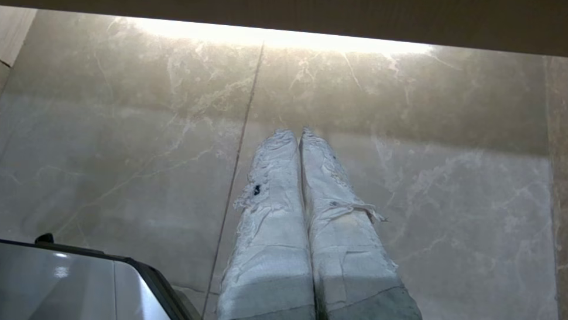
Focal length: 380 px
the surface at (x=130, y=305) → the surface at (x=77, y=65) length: 595 mm
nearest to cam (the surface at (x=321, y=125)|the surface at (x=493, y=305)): the surface at (x=493, y=305)
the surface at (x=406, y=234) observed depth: 640 mm
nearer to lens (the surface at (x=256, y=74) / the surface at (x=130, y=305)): the surface at (x=130, y=305)
